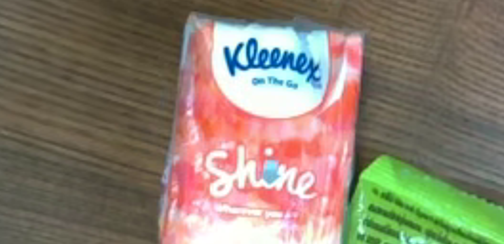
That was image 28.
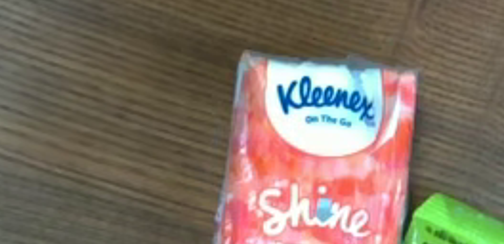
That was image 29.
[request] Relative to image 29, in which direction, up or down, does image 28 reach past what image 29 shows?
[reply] Down
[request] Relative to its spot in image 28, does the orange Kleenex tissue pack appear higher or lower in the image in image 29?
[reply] Lower
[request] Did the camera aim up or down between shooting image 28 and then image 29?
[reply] Up
